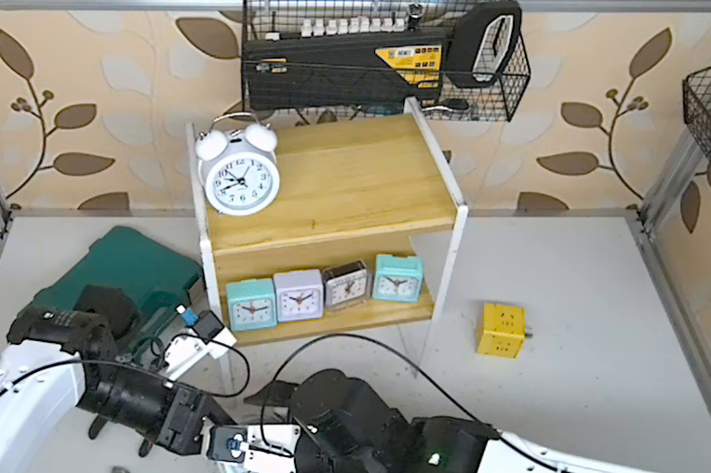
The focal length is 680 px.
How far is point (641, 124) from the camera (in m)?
1.113
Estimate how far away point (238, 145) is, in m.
0.713
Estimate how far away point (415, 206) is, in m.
0.775
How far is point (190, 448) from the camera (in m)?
0.681
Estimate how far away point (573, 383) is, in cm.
101.5
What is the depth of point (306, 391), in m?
0.591
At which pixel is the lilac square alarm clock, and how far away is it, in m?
(300, 294), 0.861 m
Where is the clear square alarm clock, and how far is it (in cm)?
(344, 286), 87.5 cm
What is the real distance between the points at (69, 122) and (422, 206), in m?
0.630
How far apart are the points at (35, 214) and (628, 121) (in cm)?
103.3
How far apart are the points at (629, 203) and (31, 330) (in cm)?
109.5
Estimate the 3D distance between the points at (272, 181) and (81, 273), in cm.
47.2
